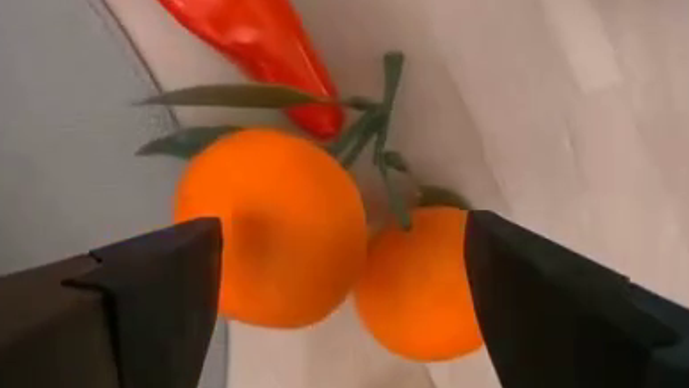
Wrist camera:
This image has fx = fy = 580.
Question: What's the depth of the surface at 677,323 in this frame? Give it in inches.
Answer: 3 inches.

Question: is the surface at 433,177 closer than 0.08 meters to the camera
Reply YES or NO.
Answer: NO.

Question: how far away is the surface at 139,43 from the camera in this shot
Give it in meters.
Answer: 0.17 meters.

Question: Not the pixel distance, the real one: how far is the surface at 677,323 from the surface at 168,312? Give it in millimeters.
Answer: 62 millimeters.

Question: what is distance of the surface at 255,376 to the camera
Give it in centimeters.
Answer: 20 centimeters.

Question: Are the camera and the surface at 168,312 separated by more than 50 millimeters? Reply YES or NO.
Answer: YES.

